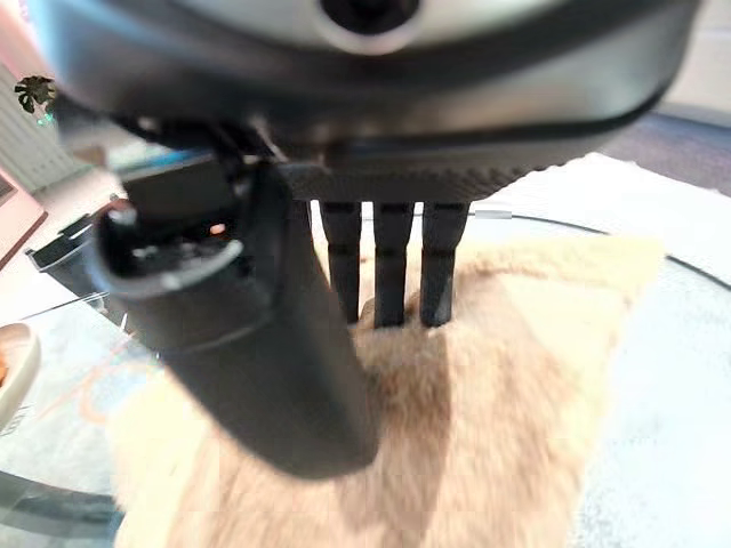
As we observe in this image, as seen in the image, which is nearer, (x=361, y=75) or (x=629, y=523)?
(x=361, y=75)

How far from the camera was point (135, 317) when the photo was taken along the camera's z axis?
0.055 metres

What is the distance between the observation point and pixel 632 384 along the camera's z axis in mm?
150

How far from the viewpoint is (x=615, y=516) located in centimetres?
12.0

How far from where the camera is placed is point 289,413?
7.4 centimetres

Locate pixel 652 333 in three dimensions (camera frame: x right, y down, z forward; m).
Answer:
(0.137, 0.023, 0.162)

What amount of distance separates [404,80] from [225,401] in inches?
2.49

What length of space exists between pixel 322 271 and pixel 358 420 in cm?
4.2

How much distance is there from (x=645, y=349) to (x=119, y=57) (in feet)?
0.679

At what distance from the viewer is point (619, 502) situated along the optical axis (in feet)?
0.402

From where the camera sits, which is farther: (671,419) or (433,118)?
(671,419)

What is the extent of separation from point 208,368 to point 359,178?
44mm

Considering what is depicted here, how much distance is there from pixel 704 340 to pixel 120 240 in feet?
0.716

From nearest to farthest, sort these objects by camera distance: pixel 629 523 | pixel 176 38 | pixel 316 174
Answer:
pixel 176 38 → pixel 316 174 → pixel 629 523

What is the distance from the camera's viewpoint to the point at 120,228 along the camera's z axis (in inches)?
2.26

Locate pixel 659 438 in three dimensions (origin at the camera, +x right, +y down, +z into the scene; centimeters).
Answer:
(11.5, 6.0, 13.3)

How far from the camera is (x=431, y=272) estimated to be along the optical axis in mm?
125

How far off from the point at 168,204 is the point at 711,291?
233 millimetres

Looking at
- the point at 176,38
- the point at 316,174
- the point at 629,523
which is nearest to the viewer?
the point at 176,38

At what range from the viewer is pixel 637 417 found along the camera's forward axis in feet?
0.461

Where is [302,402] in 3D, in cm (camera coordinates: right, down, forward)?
(-1.3, 2.5, 7.4)

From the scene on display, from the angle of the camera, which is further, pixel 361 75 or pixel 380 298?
pixel 380 298

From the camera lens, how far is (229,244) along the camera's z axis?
0.055m
